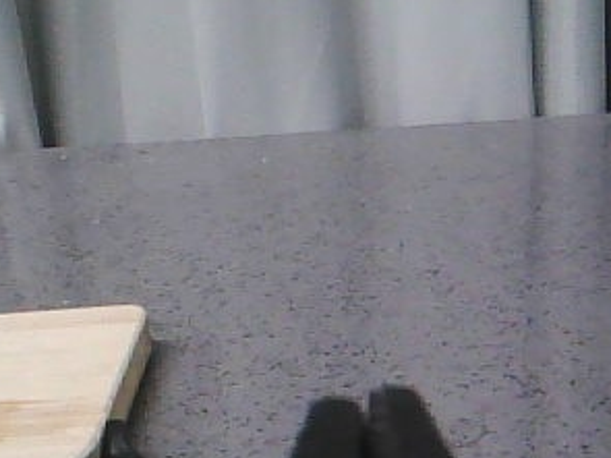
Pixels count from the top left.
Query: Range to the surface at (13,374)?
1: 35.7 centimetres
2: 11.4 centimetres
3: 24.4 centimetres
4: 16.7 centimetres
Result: 1
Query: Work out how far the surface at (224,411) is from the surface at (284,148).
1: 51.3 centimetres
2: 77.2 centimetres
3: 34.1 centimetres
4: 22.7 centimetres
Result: 3
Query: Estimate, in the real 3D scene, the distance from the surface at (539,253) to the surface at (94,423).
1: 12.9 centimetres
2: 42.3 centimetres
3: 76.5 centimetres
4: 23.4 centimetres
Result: 4
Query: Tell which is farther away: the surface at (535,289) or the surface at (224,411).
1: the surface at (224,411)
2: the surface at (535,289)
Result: 2
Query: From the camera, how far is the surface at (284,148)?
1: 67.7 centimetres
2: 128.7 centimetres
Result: 1
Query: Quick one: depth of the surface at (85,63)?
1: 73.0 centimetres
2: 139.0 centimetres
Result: 1
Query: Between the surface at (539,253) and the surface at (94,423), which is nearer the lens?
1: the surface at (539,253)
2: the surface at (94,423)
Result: 2
